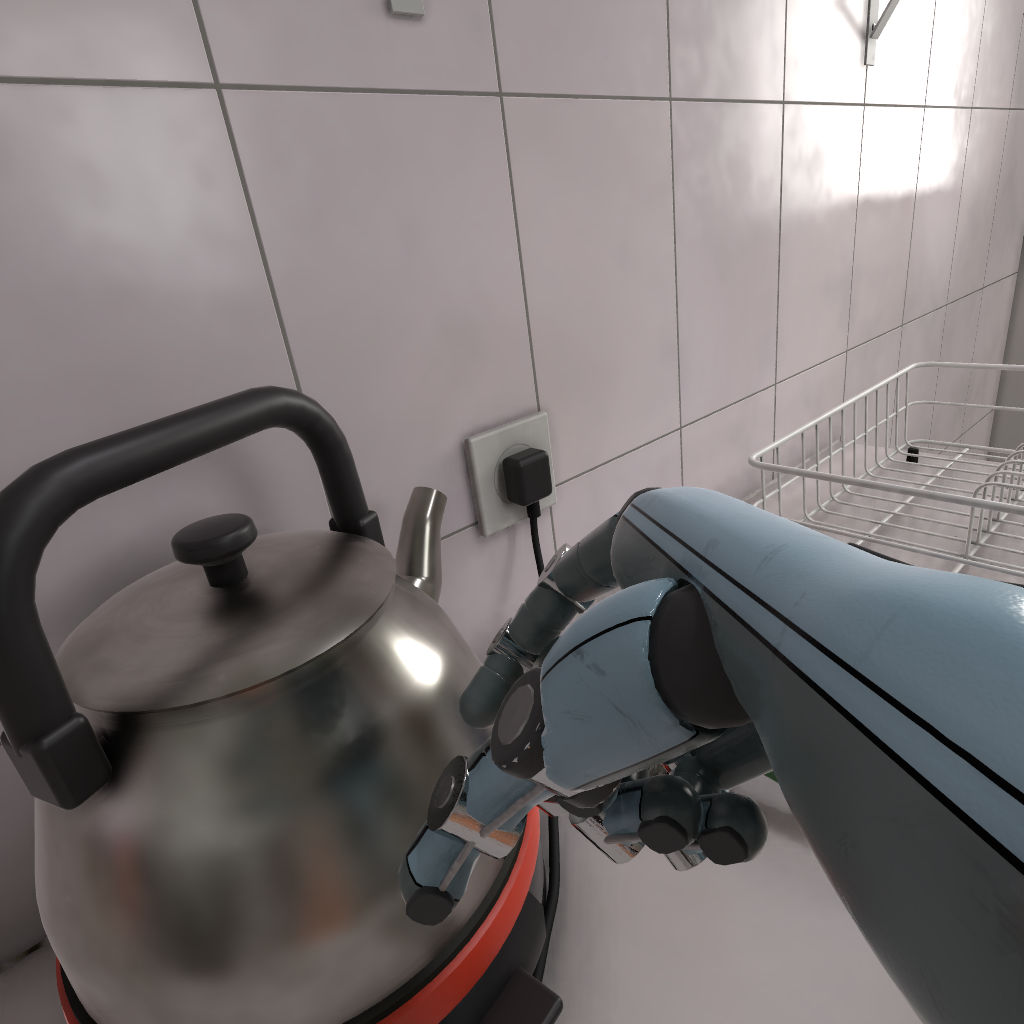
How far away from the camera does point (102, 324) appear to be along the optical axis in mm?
323

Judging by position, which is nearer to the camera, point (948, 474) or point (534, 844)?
point (534, 844)

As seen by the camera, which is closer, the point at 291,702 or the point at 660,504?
the point at 660,504

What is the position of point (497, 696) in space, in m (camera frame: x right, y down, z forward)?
(-0.005, 0.061, 0.211)

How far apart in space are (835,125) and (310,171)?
0.672 metres

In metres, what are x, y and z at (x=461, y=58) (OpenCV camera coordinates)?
(-0.033, -0.300, 0.420)

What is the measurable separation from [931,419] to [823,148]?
675 mm

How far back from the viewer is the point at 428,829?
15.7 centimetres

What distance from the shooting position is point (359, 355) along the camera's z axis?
418mm

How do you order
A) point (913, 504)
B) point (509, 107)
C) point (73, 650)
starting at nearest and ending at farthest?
point (73, 650) < point (509, 107) < point (913, 504)

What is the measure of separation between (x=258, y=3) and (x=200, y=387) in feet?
0.675

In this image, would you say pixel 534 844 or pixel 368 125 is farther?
pixel 368 125

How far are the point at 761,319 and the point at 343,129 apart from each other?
0.524 meters

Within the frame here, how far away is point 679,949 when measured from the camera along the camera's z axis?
1.043ft

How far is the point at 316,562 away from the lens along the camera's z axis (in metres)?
0.280

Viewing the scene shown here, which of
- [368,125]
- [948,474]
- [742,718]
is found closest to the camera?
[742,718]

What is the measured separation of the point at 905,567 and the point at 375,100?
424 mm

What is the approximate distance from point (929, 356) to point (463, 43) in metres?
1.039

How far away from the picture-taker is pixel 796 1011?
0.941ft

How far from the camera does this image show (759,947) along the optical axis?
31.4 cm

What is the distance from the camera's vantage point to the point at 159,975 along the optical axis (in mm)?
214

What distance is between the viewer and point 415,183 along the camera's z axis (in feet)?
1.370

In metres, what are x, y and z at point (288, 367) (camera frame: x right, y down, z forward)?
(-0.137, -0.089, 0.389)
